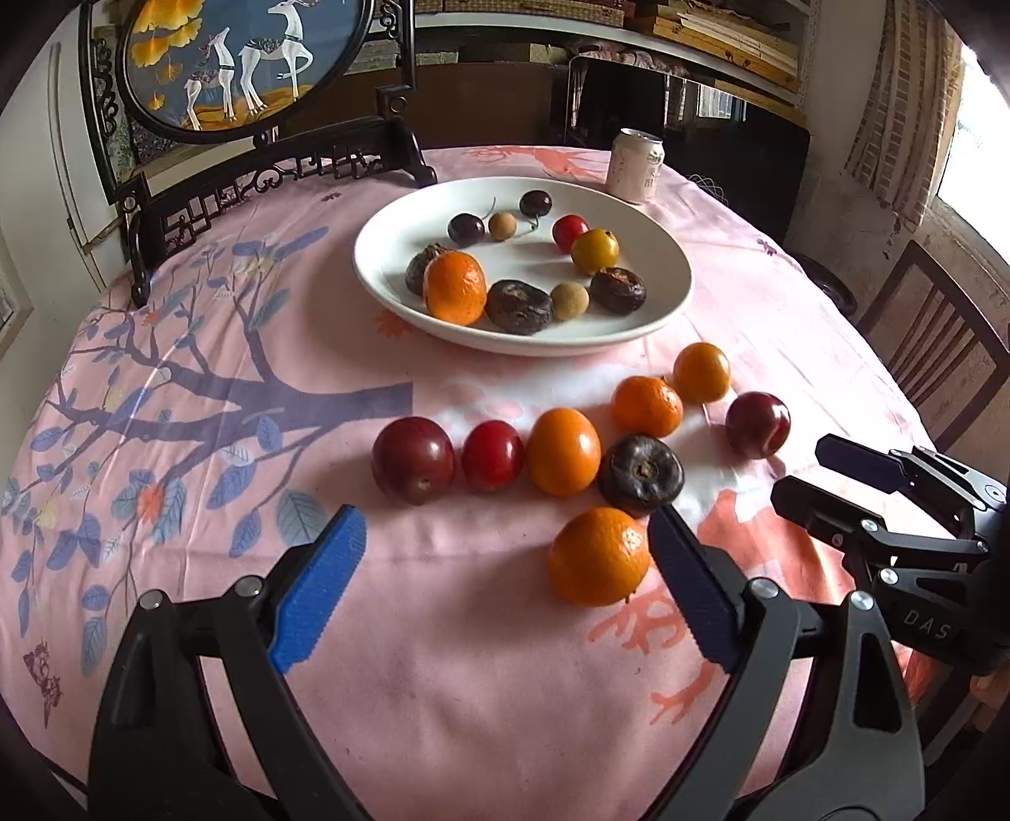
[request] I want to know how far the red tomato-like fruit located at (492, 451) is from the camera. Measure in mm.
[reply] approx. 166 mm
[request] Quick one: depth of the dark fruit located at (639, 477), in mm?
[reply] approx. 166 mm
[request] how wide the red tomato-like fruit located at (492, 451) is, in mm?
[reply] approx. 27 mm
[request] Depth to the white plate, please. Measure in mm.
[reply] approx. 311 mm
